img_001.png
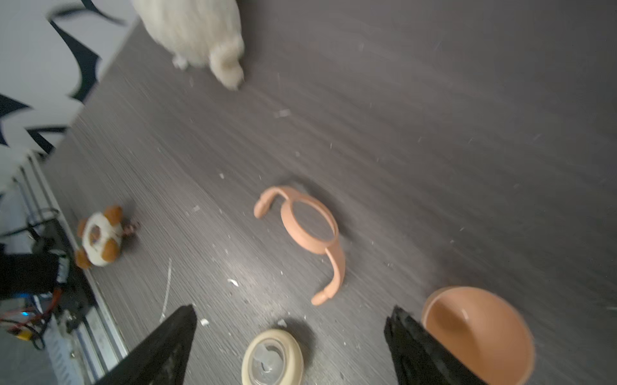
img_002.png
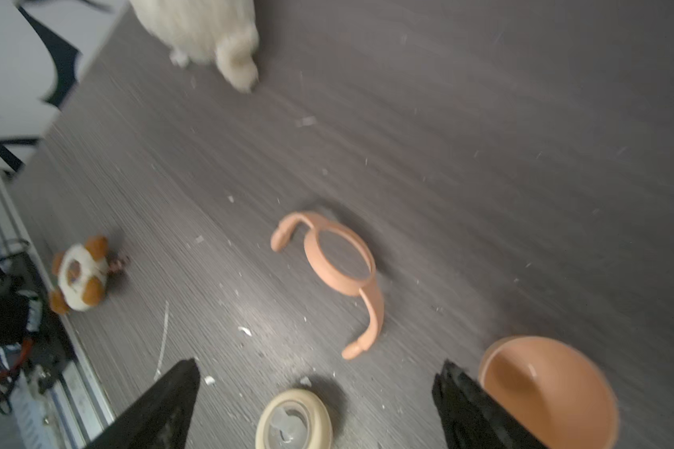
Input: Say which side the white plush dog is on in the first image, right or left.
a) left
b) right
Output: a
